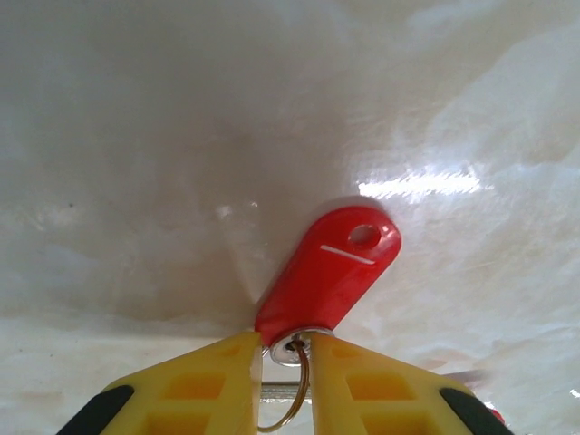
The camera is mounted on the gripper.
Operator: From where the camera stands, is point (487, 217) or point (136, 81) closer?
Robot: point (136, 81)
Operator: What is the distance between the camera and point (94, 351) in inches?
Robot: 3.7
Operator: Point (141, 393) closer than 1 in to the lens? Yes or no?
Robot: No
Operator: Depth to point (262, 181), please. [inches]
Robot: 2.7
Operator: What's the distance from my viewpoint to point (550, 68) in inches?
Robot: 2.4
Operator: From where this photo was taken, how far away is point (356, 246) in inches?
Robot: 3.1
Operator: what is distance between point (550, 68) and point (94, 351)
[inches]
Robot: 4.7
